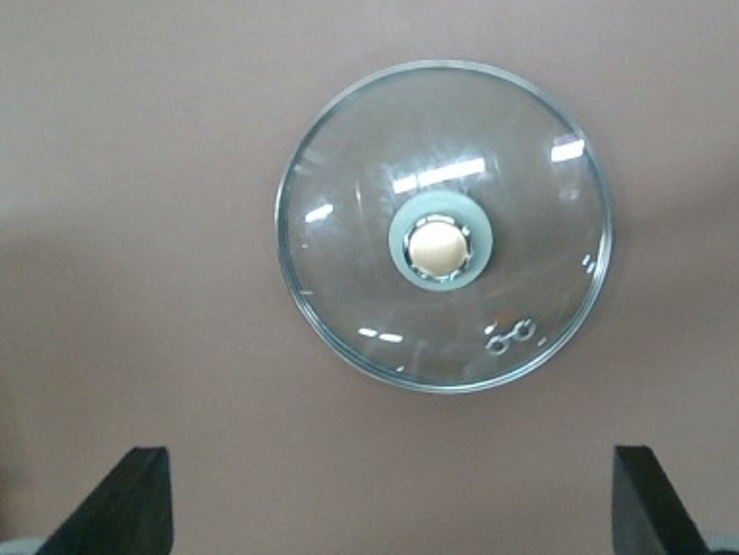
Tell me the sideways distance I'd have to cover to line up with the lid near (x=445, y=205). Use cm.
right 1.3 centimeters
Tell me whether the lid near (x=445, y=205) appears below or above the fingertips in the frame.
above
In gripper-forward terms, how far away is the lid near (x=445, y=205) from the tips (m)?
0.348 meters
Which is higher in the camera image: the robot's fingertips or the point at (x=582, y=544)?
the robot's fingertips
